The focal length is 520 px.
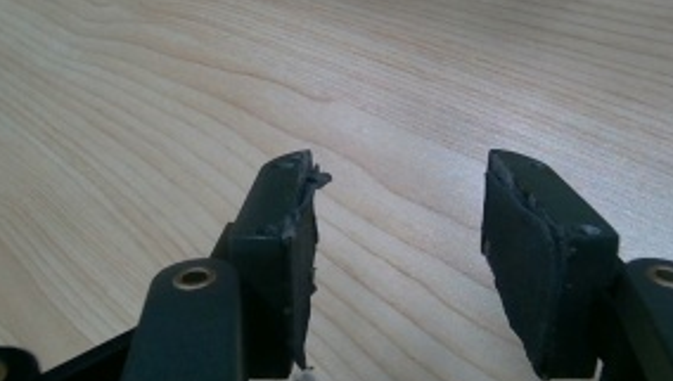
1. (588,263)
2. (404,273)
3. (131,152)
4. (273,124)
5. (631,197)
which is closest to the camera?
(588,263)

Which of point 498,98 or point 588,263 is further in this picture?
point 498,98

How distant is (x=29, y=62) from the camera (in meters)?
0.28

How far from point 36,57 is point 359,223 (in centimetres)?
22.1

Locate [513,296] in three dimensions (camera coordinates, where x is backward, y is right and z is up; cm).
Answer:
(-8.6, 3.0, -1.8)

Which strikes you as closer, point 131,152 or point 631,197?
point 631,197

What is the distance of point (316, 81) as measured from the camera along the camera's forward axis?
0.19 metres

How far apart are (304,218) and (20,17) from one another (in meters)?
0.30

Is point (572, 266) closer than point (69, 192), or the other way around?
point (572, 266)

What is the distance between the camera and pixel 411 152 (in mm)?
160

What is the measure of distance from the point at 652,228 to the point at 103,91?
228mm

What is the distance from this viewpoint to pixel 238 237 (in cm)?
7.5

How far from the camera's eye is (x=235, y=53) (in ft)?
0.69

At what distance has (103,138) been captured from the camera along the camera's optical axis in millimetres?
230

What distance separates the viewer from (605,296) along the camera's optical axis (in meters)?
0.07

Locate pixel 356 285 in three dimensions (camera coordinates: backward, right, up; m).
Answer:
(-0.153, 0.006, -0.028)

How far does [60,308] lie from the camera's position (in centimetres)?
20.5

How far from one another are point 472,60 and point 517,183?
0.292 feet

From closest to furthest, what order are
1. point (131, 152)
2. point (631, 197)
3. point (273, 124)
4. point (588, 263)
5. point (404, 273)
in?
point (588, 263)
point (631, 197)
point (404, 273)
point (273, 124)
point (131, 152)

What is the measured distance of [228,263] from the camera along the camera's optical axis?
7.6 centimetres

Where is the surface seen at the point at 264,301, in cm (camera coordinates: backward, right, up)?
(-7.7, -1.0, -1.6)

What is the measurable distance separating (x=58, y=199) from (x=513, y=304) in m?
0.21

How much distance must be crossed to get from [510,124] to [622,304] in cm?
8.9
